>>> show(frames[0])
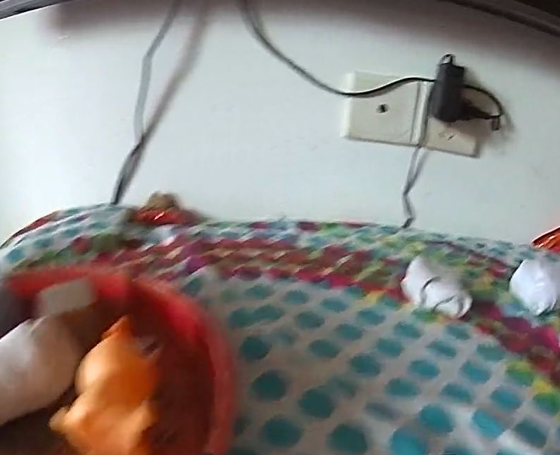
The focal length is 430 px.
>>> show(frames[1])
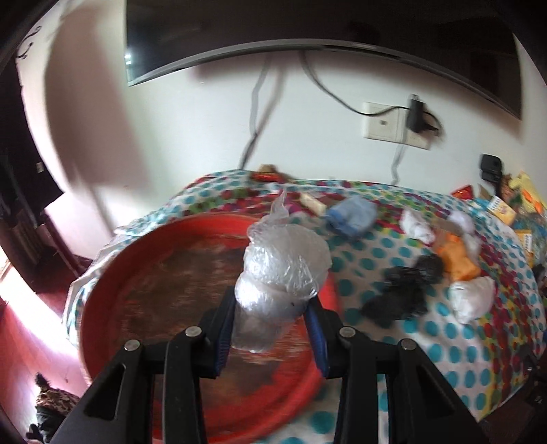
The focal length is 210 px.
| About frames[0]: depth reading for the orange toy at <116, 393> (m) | 0.204 |
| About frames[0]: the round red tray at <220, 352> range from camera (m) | 0.251 |
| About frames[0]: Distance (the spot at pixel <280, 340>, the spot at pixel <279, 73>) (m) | 0.338 |
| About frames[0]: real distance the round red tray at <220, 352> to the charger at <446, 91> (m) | 0.390 |
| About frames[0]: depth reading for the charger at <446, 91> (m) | 0.462 |
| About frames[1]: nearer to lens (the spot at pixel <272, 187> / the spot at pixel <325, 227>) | spot at pixel <325, 227> |
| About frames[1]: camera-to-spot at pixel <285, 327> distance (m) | 0.105 |
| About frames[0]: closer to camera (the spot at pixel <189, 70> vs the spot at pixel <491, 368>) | spot at pixel <491, 368> |
